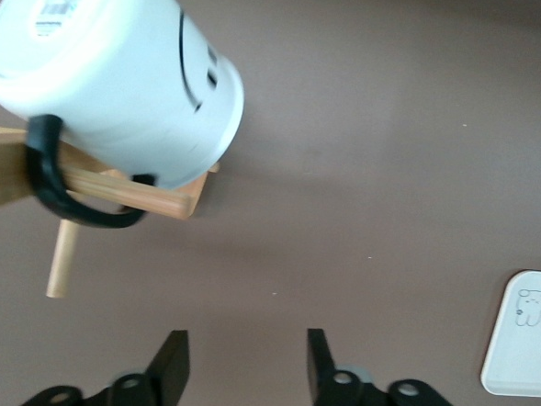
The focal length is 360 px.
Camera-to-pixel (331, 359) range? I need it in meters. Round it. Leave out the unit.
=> 0.13
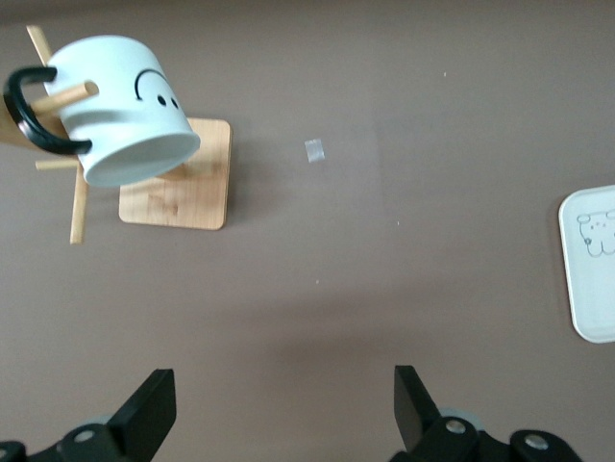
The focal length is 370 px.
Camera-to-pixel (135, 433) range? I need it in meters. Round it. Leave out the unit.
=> 0.12
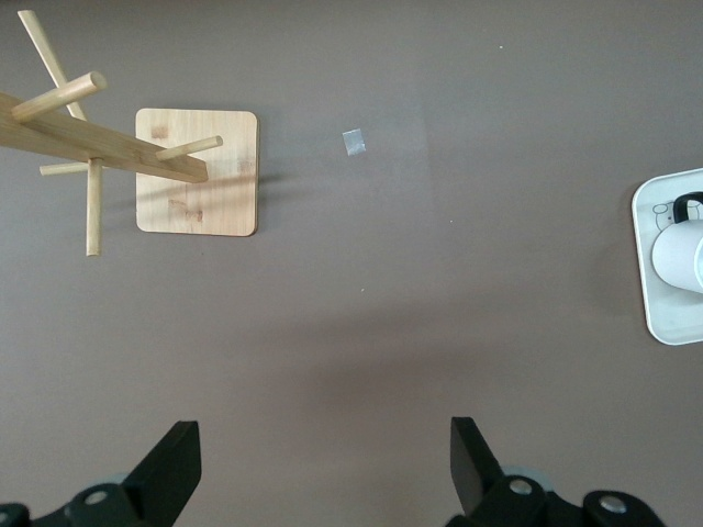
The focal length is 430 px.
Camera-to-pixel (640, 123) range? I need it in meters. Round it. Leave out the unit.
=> 0.53
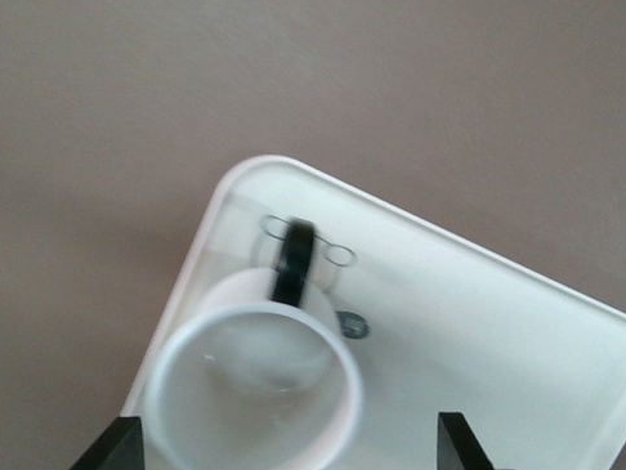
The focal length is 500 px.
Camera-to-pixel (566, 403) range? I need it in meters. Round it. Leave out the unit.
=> 0.33
